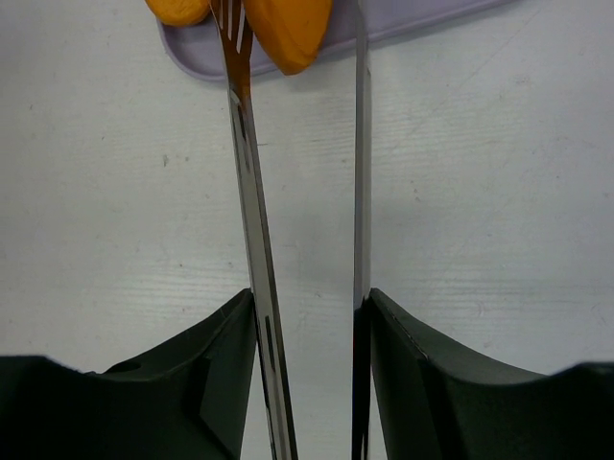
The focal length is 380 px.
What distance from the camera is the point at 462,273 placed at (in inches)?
8.65

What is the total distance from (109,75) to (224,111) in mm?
80

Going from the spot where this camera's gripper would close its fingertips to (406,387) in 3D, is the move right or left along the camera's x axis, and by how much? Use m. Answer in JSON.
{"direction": "right", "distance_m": 0.023}

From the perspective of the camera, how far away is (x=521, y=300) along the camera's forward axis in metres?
0.216

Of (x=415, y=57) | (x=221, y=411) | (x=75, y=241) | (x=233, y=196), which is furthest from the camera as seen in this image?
(x=75, y=241)

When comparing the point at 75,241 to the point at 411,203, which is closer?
the point at 411,203

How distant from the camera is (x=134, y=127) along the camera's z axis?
239 mm

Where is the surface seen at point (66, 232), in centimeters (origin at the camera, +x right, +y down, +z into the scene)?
(-17.1, -0.3, 25.7)

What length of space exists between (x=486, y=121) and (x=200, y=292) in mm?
201

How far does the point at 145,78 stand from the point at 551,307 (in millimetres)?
280

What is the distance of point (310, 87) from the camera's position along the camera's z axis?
220mm

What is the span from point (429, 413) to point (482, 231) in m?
0.165

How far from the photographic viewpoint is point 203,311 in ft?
0.815

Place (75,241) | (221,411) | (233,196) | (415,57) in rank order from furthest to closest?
(75,241), (233,196), (415,57), (221,411)

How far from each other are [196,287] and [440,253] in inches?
6.12

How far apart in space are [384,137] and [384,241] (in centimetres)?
6.1

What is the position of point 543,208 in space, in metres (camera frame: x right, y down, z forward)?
(0.128, -0.015, 0.209)

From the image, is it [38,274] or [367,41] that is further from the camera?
[38,274]

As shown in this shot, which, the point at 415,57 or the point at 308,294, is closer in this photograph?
the point at 415,57

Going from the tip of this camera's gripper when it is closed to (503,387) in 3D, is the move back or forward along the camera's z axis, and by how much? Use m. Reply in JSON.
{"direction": "back", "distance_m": 0.104}

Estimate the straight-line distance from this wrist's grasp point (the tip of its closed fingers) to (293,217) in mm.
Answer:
88

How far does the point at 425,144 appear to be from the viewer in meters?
0.214

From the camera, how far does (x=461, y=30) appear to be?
20.3 cm

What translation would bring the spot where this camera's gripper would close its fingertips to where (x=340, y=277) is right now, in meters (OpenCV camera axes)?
(0.017, 0.007, 0.082)

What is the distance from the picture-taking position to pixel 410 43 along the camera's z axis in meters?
0.208

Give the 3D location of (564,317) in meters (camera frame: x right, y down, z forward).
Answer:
(0.143, 0.047, 0.214)

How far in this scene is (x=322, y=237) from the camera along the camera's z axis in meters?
0.230
